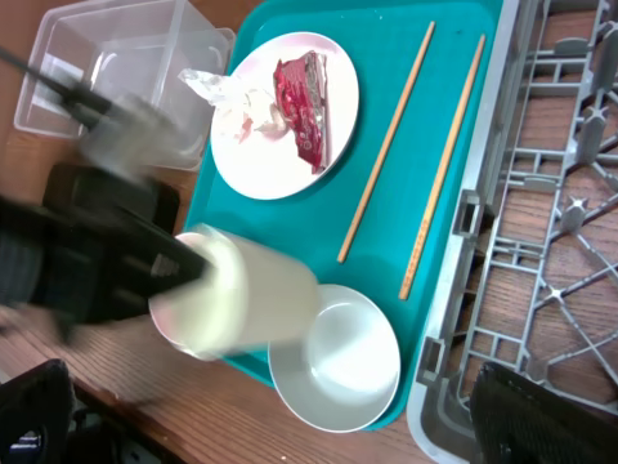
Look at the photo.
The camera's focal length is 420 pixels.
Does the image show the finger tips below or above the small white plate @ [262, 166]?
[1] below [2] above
[1] below
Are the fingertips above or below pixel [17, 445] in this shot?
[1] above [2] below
[1] above
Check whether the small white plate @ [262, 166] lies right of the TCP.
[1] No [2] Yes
[1] No
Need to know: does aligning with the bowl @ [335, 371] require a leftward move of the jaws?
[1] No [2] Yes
[1] No
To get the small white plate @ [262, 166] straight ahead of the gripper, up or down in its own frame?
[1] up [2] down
[2] down
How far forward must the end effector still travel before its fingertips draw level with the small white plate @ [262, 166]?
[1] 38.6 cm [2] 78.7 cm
[1] 38.6 cm
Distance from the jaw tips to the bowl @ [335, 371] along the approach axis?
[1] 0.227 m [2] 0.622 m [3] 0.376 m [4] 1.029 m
[1] 0.227 m
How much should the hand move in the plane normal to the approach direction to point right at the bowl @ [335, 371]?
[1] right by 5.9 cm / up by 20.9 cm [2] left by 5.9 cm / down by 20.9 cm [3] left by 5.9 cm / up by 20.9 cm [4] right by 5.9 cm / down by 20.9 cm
[4] right by 5.9 cm / down by 20.9 cm
